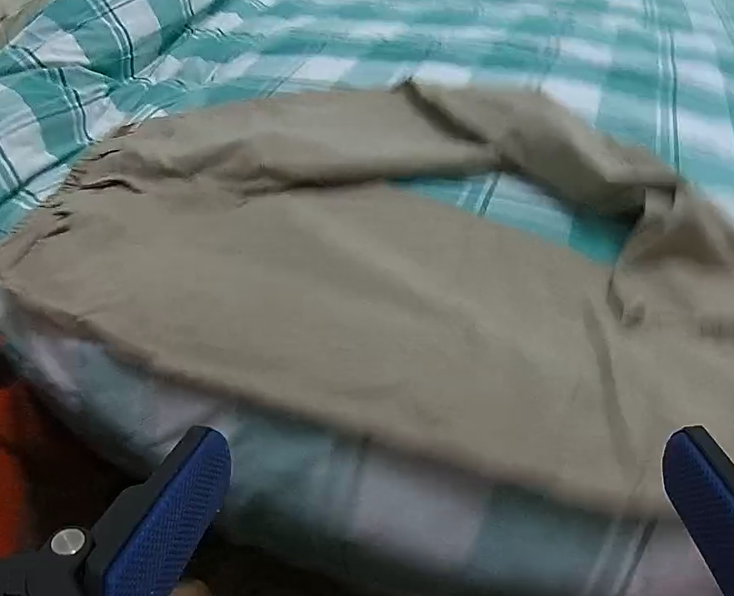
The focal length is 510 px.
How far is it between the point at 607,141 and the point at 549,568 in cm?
39.0

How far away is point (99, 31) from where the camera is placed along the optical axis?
27.74 inches

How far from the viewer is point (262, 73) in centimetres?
69.9

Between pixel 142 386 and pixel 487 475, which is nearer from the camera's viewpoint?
pixel 487 475

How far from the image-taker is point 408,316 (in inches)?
14.33

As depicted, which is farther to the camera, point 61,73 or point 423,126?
point 61,73

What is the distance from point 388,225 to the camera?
1.431 feet

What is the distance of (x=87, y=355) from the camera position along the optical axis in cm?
39.2

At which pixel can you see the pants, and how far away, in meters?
[437, 310], 0.367 meters

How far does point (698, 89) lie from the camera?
0.550 meters

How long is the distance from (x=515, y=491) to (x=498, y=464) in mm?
20

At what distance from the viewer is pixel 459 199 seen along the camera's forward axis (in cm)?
44.9

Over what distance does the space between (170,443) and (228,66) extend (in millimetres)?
620

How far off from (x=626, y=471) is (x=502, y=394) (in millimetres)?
89

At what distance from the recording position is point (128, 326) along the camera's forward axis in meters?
0.379

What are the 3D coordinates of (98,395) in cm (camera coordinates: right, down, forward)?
(-22.9, 8.2, 38.6)

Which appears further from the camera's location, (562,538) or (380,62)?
(380,62)

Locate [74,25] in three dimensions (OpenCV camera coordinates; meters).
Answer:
(-0.514, -0.444, 0.674)
